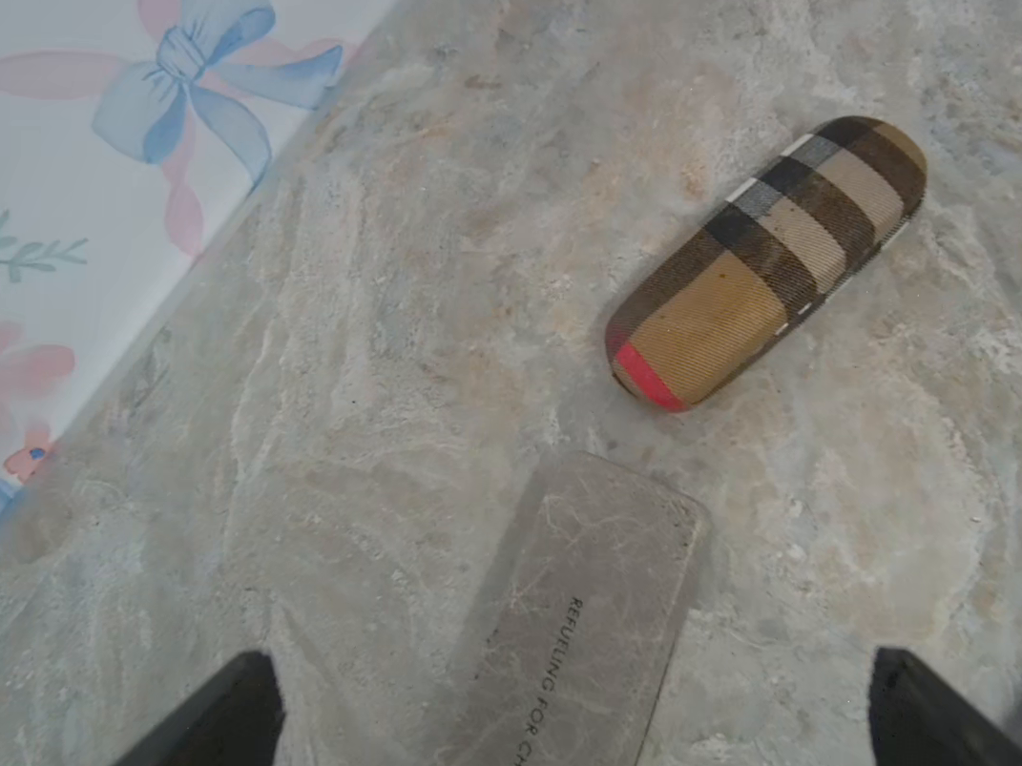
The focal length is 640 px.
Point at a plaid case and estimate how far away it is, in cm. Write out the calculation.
Position in the image: (803, 223)
Endpoints: (625, 387), (902, 133)
Span in pixels = sqrt((902 - 625)^2 + (387 - 133)^2) = 376 px
True span ≈ 16.0 cm
Distance = focal length * true span / span in pixels = 640 * 16.0 / 376 = 27.2 cm
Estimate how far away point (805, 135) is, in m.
0.30
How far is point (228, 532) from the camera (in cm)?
35.4
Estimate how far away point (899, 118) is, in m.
0.32
